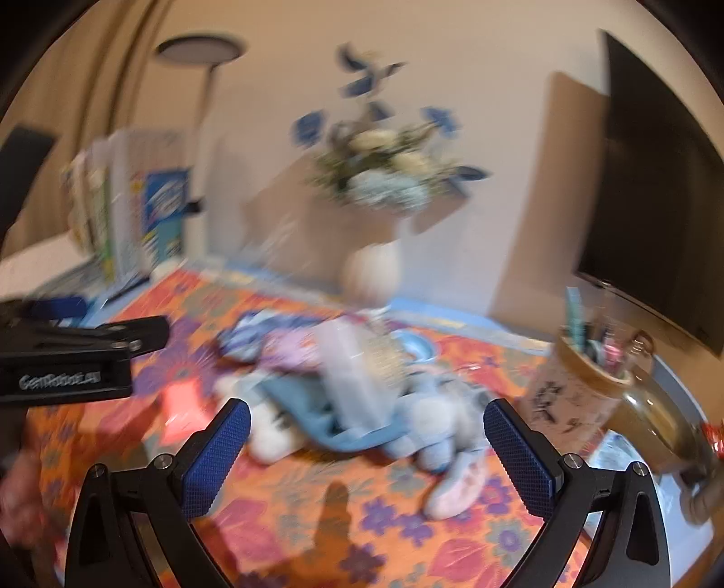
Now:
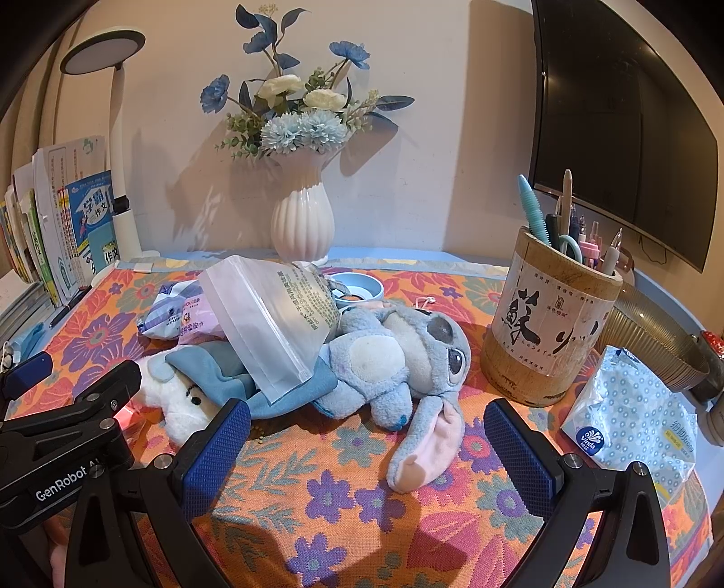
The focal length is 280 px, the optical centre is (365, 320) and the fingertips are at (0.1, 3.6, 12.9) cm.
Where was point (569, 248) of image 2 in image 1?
[594, 351]
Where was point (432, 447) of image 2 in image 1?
[460, 490]
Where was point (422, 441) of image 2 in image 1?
[454, 484]
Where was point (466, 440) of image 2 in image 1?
[486, 489]
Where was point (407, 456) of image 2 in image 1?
[441, 494]
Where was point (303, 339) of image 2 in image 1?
[382, 397]
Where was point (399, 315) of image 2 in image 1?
[453, 387]
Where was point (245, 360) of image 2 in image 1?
[338, 406]
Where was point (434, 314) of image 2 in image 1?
[478, 388]
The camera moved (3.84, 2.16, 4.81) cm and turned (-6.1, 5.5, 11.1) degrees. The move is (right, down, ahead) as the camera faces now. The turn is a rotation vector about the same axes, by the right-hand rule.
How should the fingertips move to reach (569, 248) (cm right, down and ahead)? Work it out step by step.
Same point in image 1: (594, 351)
Lens distortion: too large to triangulate
Estimated depth ≈ 15.6 cm
Right of the camera ≈ 14.7 cm
Down from the camera ≈ -5.2 cm
Offset = (right, down, depth) − fingertips = (14.7, -5.2, 15.6) − (0.1, 3.6, 12.9) = (14.6, -8.8, 2.7) cm
Would the fingertips close on that exact spot? no
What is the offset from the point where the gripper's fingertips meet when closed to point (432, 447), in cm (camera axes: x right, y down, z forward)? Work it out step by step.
Same point in image 1: (460, 490)
Lens distortion: too large to triangulate
Estimated depth ≈ 14.9 cm
Right of the camera ≈ 4.0 cm
Down from the camera ≈ 7.4 cm
Offset = (right, down, depth) − fingertips = (4.0, 7.4, 14.9) − (0.1, 3.6, 12.9) = (3.9, 3.8, 2.0) cm
Would the fingertips close on that exact spot? no
